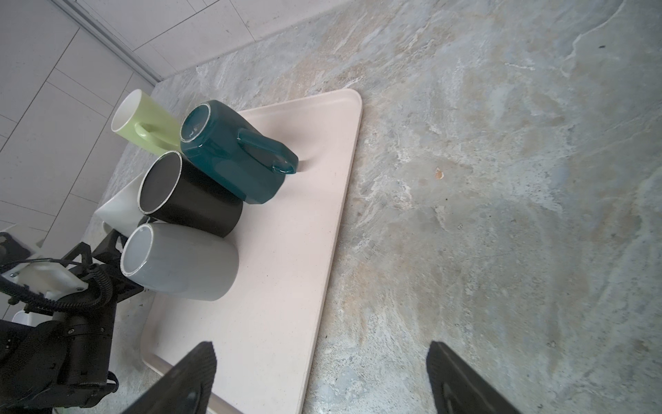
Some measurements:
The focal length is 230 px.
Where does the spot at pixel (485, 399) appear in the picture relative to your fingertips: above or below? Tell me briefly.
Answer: In the picture, the spot at pixel (485, 399) is below the fingertips.
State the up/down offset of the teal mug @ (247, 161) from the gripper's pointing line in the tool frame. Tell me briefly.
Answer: Offset is 2.2 cm up.
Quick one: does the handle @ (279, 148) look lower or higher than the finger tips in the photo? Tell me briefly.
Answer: In the photo, the handle @ (279, 148) appears higher than the finger tips.
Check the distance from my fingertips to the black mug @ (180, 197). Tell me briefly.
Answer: About 25.3 cm from the black mug @ (180, 197).
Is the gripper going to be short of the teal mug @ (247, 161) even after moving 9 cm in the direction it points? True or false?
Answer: True.
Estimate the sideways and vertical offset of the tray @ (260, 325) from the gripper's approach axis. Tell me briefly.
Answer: Shift 7.1 cm to the left and 13.5 cm down.
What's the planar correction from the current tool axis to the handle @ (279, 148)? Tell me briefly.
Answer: Approximately 5.0 cm to the left and 3.6 cm up.
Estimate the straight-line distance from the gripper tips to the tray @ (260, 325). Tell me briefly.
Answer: 19.8 cm.
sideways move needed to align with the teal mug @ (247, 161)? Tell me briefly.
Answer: It's 9.0 cm to the left.
